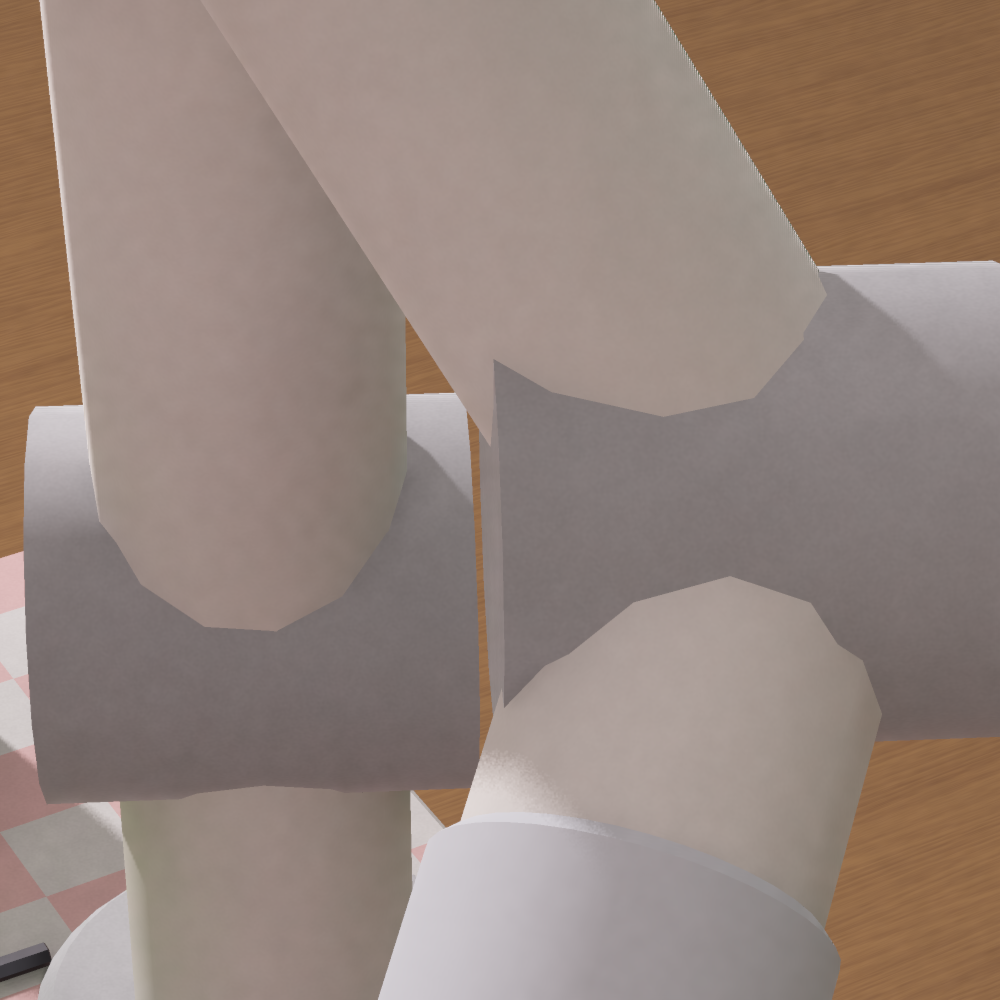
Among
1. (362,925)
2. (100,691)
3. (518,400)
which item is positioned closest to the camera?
(518,400)

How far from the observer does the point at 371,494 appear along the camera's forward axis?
70.1 cm

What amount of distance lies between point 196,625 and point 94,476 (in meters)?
0.035

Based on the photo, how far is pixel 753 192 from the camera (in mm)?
595

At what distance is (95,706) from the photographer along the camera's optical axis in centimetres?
71.5

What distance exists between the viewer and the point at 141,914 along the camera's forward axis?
0.778 m

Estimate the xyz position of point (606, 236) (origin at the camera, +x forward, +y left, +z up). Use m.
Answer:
(0.577, -0.017, 0.041)

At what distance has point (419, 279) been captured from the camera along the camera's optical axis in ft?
1.931

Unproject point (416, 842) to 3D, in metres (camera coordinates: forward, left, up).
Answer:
(0.906, 0.020, -0.083)

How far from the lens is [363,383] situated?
26.62 inches

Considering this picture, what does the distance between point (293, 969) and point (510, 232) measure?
0.788ft

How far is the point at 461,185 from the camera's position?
22.63 inches

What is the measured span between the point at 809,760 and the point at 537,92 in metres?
0.112

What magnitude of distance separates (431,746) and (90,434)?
0.305 feet

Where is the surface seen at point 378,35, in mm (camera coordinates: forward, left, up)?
(567, 19, 71)

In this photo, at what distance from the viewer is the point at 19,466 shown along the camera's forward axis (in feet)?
8.522

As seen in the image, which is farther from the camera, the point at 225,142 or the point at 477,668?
the point at 477,668

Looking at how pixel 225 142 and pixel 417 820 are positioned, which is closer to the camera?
pixel 225 142

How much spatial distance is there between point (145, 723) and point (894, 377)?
0.633 feet

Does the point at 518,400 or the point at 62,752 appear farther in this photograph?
the point at 62,752

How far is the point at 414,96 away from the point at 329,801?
0.216 m

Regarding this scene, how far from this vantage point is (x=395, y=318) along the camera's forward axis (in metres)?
0.680

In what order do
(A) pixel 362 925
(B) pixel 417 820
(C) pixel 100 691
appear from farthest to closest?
(B) pixel 417 820 > (A) pixel 362 925 > (C) pixel 100 691
